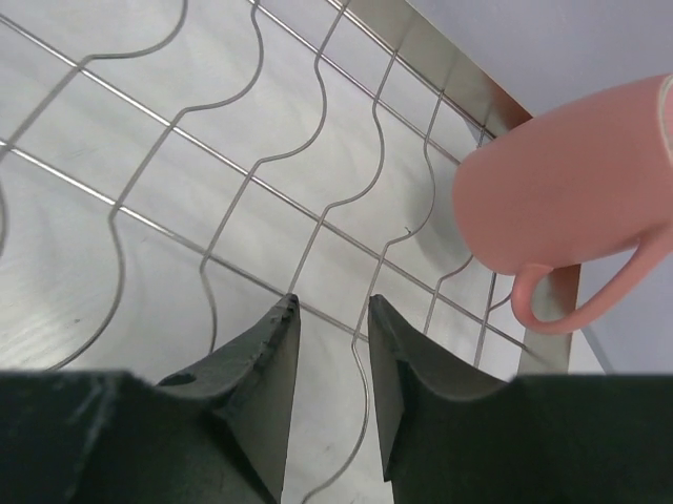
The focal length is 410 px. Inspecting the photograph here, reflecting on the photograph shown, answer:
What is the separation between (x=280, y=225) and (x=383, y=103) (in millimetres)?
98

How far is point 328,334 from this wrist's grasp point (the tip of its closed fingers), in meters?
0.039

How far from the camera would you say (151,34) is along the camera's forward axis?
171 millimetres

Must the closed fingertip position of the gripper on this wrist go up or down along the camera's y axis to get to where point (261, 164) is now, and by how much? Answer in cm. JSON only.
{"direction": "up", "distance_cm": 5.8}

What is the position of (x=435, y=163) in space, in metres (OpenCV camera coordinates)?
(0.057, -0.053, 0.238)

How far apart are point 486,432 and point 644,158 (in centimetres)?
16.4

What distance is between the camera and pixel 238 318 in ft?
0.543

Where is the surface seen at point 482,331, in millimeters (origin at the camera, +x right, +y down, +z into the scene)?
(81, 43, 230)

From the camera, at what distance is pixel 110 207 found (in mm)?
151

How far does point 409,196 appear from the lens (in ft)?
0.732

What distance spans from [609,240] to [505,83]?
192mm

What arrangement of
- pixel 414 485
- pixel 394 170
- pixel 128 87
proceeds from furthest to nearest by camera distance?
pixel 394 170 → pixel 128 87 → pixel 414 485

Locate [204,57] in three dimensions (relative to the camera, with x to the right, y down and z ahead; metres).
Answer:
(-0.059, -0.088, 0.181)

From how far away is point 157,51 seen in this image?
171mm

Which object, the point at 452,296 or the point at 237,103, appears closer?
the point at 237,103

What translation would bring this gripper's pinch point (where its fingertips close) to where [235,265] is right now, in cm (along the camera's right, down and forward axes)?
(-4.1, -1.3, 2.0)

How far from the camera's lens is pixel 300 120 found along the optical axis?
19.8 centimetres

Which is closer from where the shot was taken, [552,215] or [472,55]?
[552,215]

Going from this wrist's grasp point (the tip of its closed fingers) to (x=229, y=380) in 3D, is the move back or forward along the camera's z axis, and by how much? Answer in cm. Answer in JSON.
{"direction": "back", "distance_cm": 7.6}

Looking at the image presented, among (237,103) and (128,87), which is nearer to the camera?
(128,87)

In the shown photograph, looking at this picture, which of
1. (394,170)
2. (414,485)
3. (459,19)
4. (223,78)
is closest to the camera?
(414,485)

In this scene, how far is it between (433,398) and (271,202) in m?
0.143

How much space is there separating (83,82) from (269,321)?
12.2cm

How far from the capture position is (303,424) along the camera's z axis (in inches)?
6.67

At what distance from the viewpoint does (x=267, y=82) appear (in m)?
0.193

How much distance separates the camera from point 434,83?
24.6 centimetres

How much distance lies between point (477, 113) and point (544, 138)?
0.073 metres
